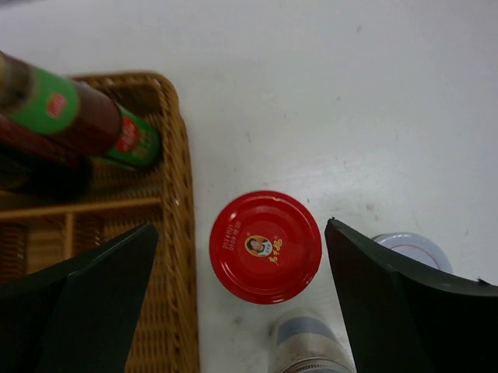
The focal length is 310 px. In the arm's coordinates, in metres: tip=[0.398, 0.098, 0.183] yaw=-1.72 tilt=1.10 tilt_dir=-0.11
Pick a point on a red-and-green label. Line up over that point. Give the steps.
Red-and-green label: at (49, 110)
Where the gripper would land: (247, 234)
Error right in the picture ≈ -0.118 m
Error up in the picture ≈ 0.075 m
Picture right, in the arm's axes = (cos(yaw), sin(yaw)) = (cos(-1.72), sin(-1.72)) = (-0.149, -0.989)
Picture up, in the arm's axes = (-sin(yaw), cos(yaw)) = (0.989, -0.149)
Move = error right × picture right + error up × picture up = -0.118 × (-0.149, -0.989) + 0.075 × (0.989, -0.149) = (0.092, 0.106) m
Goal = tip + move = (0.398, 0.098) + (0.092, 0.106) = (0.490, 0.204) m
Length of the move = √(0.092² + 0.106²) = 0.140 m
Lined up already (within 0.02 m)? 0.140 ≥ 0.02, so no
